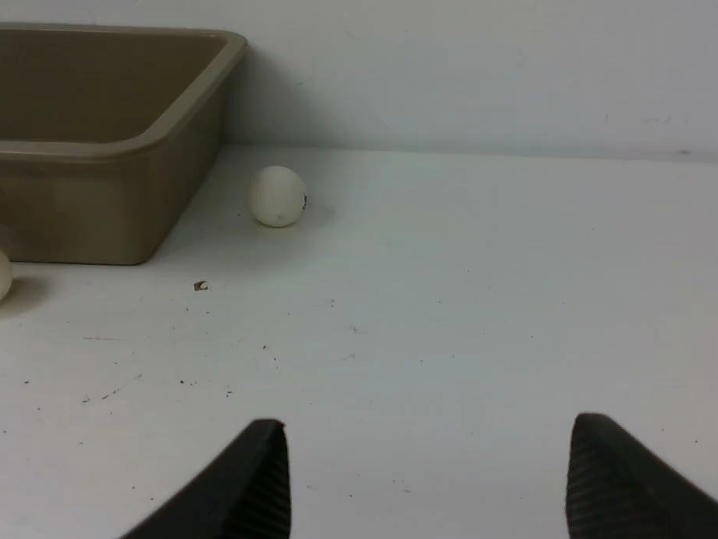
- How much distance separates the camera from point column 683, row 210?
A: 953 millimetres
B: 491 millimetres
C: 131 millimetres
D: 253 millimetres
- B
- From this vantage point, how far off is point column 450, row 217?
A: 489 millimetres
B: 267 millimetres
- A
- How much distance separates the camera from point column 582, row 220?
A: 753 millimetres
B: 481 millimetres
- B
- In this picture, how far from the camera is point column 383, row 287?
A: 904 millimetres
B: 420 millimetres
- B
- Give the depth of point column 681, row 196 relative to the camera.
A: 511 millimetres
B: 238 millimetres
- A
